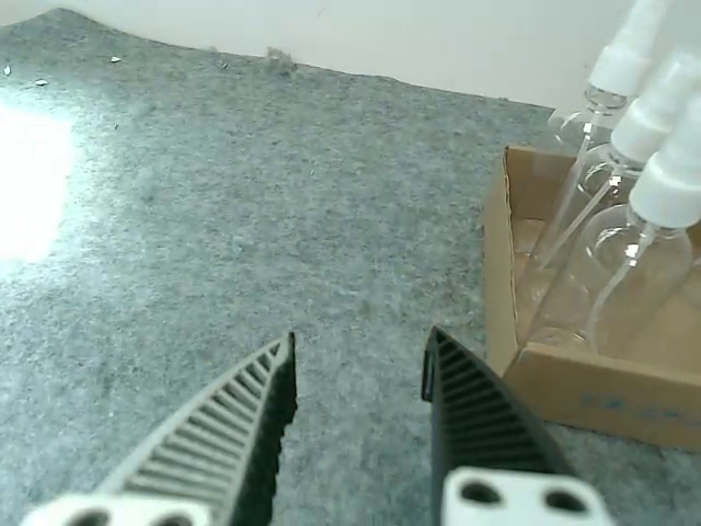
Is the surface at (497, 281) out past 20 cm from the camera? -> Yes
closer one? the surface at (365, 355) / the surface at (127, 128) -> The surface at (365, 355)
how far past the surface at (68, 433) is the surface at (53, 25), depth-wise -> About 18.2 cm
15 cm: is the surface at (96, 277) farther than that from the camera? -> Yes
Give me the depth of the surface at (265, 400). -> About 10.1 cm
